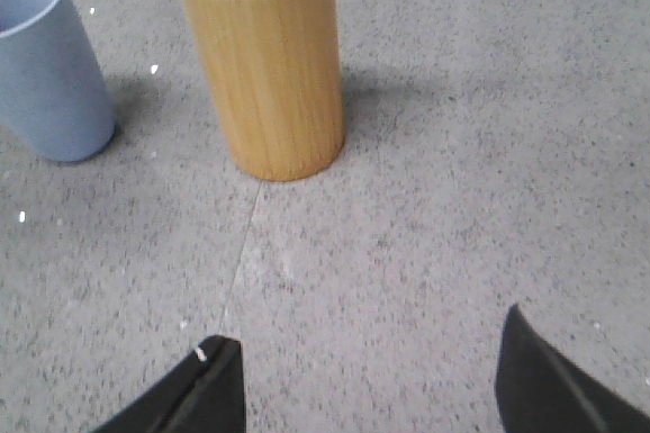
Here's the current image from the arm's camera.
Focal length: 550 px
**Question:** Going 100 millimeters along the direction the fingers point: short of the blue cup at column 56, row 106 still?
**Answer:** Yes.

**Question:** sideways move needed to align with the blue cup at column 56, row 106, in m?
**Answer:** The side-to-side move that centers the gripper on the blue cup at column 56, row 106 is 0.18 meters left.

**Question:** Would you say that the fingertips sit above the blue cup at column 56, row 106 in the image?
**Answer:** No.

